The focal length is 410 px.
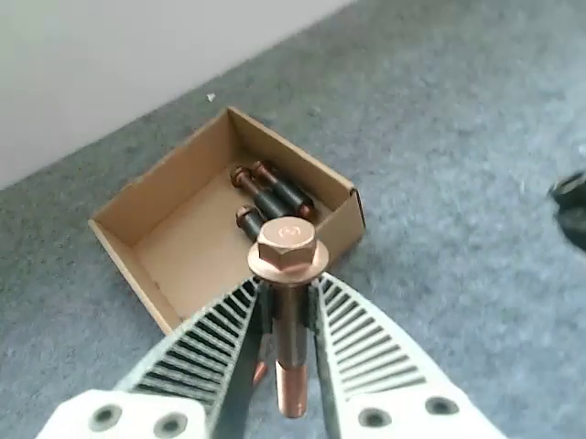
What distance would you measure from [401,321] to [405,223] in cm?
7.6

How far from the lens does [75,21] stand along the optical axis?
38.5cm

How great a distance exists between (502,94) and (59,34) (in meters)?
0.403

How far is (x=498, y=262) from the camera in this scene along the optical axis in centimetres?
27.4

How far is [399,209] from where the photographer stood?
0.315 meters

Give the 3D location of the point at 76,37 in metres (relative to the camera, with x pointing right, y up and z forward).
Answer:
(-0.207, 0.173, 0.394)

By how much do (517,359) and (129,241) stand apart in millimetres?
302

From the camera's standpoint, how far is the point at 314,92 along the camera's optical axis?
41.6 cm

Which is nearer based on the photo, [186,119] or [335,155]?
[335,155]

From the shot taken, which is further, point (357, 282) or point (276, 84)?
point (276, 84)

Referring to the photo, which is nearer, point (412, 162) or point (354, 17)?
point (412, 162)

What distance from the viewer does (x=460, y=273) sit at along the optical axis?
276mm

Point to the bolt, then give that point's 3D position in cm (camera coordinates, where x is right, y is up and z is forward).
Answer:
(290,347), at (-0.1, -3.8, 12.1)

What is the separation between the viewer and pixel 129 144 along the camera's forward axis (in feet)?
1.450

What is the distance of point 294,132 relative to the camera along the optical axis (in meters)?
0.392

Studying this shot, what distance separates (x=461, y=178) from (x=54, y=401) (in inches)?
13.38

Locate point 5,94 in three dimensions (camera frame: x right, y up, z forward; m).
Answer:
(-0.279, 0.121, 0.400)

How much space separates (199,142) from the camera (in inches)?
13.90
